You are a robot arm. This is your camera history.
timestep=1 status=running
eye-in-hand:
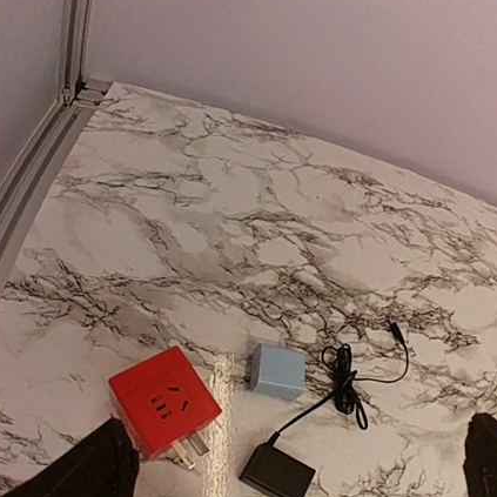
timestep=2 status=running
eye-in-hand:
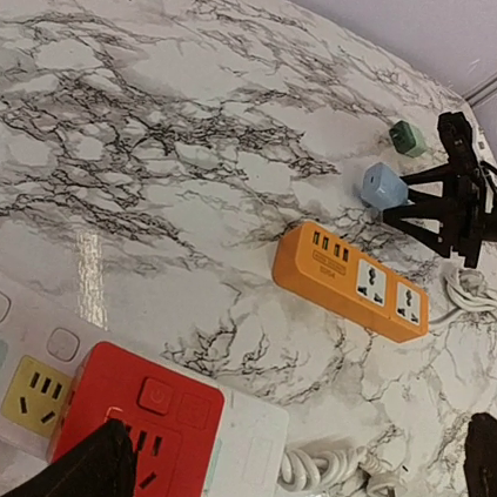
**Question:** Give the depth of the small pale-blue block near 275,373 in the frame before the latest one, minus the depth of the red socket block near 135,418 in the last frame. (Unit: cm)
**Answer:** 19.1

